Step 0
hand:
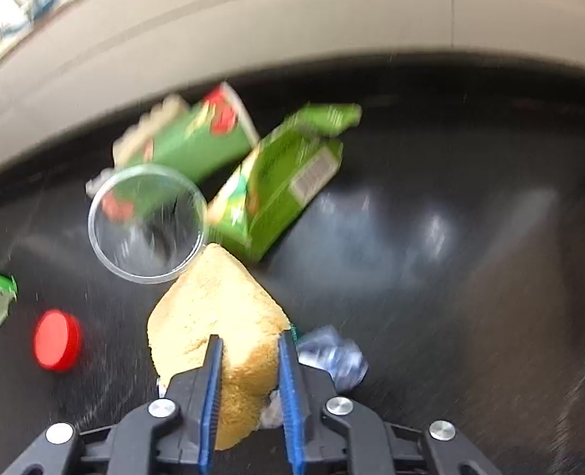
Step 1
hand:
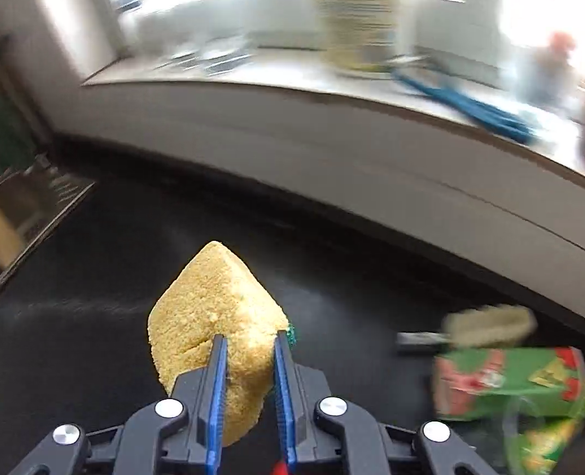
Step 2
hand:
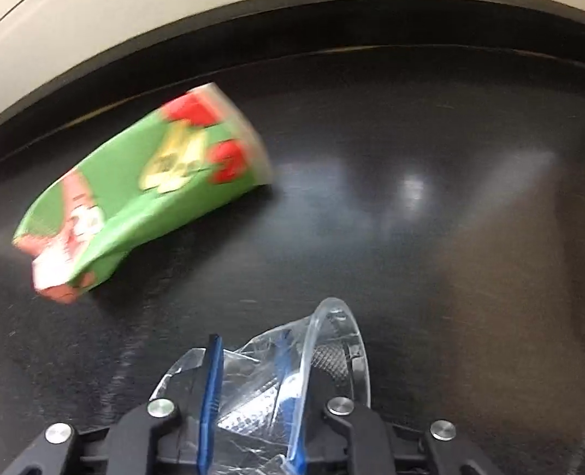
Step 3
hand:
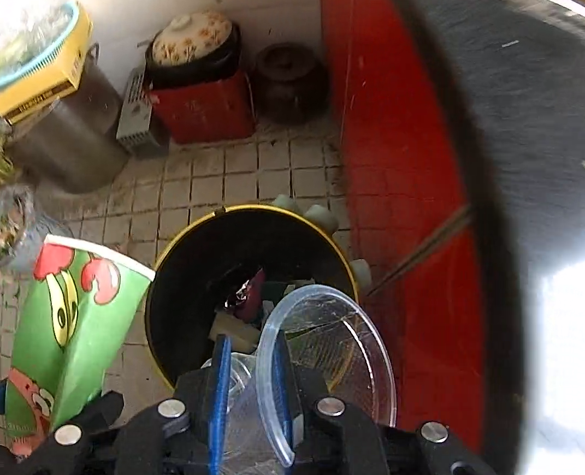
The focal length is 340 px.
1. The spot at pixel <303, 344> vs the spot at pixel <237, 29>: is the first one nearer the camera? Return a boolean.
true
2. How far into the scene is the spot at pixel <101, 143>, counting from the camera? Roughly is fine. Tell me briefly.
84 cm or so.
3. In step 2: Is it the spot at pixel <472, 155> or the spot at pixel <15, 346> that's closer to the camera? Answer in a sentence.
That would be the spot at pixel <472, 155>.
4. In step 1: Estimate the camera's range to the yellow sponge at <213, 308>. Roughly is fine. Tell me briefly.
13 cm.
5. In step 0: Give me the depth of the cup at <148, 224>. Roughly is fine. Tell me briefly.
Roughly 25 cm from the viewpoint.
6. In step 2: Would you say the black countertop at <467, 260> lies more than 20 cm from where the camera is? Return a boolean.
false
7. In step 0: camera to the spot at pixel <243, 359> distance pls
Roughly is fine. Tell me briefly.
Roughly 11 cm from the viewpoint.
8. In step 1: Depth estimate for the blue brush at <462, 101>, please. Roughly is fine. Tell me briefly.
Roughly 21 cm.
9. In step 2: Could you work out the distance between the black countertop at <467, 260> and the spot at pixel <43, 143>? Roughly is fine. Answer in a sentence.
My estimate is 35 cm.
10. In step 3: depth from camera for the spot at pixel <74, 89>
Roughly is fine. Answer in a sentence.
It's roughly 62 cm from the lens.
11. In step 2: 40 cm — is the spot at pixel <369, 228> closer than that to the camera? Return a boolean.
true
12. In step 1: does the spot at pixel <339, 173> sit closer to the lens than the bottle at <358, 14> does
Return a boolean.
false
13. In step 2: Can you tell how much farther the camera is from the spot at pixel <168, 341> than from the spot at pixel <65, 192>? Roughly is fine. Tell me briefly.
Just about 3 cm.
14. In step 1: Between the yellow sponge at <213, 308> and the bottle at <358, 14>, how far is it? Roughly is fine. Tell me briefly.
roughly 23 cm
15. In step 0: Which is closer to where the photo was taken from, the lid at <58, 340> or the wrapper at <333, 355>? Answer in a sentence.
The wrapper is closer to the camera.
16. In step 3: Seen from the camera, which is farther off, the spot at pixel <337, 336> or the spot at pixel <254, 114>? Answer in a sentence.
That would be the spot at pixel <254, 114>.
